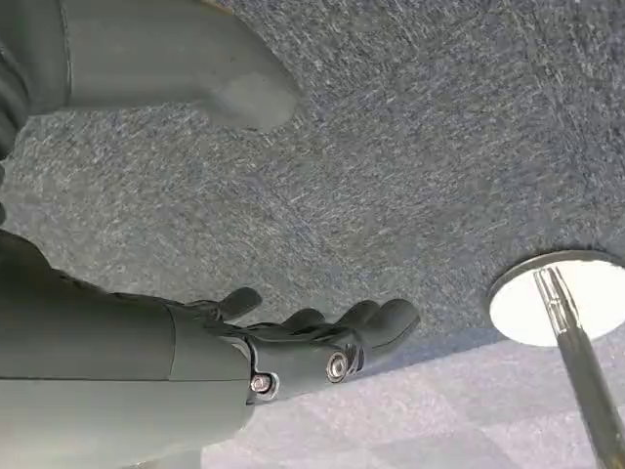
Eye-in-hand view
Q1. So how far away from us is the carpeted floor at pixel <474, 128> in this picture? Measure in cm. No need to be exact. Reply in plain English.
A1. About 65 centimeters.

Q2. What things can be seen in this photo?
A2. There is a robotic hand with jointed fingers, a flat round disc with a metal rod, and a carpet-like surface.

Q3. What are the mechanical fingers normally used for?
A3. They are normally used for gripping and handling objects.

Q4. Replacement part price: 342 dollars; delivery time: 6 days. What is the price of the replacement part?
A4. The replacement part costs 342 dollars.

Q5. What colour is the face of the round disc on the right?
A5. The face of the disc is white.

Q6. Please compute the straight-line distance between the point at <581, 72> and the point at <495, 105>. Measure in cm. No need to be exact. Reply in plain English.
A6. Looks like 11 centimeters.

Q7. Which is nearer to us in this shot, the point at <581, 72> or the point at <70, 122>? Reply in plain English.
A7. It looks like the point at <581, 72> is nearer.

